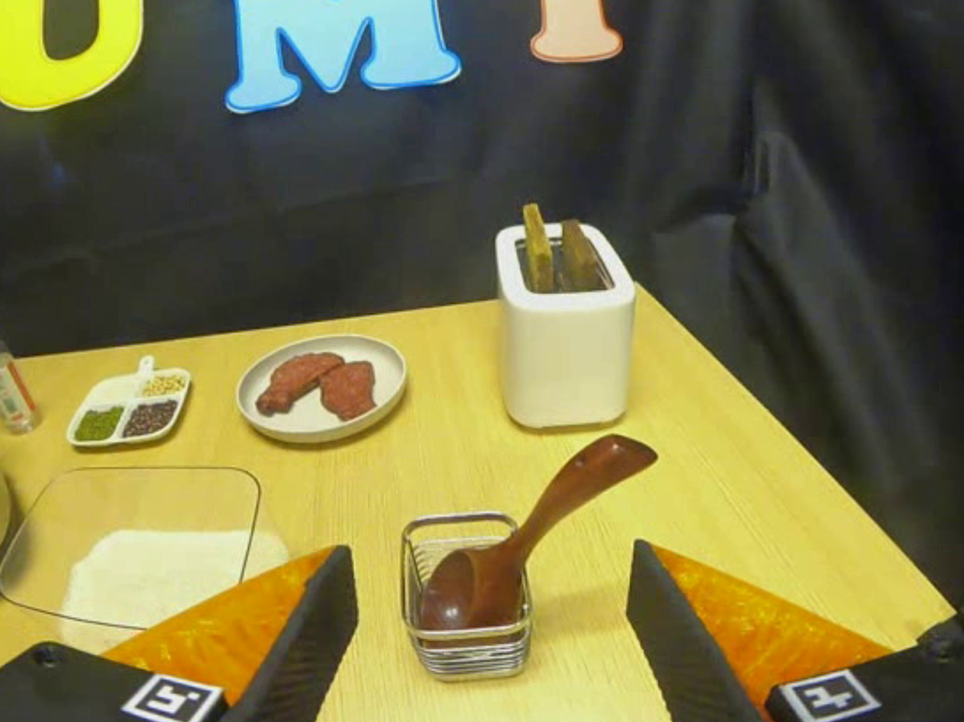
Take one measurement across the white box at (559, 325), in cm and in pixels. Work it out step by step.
Real size ≈ 12.2 cm
Edge pixels: (501, 329), (631, 322)
Size in the image = √((631 - 501)² + (329 - 322)²) = 130 px
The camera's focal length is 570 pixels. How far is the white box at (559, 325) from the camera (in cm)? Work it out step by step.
Distance = focal length · real size / size in the image = 570 · 12.2 / 130 = 53.5 cm
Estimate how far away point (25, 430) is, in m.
0.563
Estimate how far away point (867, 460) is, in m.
0.769
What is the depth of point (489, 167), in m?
0.913
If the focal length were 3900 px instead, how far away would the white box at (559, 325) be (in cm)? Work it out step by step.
Distance = focal length · real size / size in the image = 3900 · 12.2 / 130 = 366.0 cm
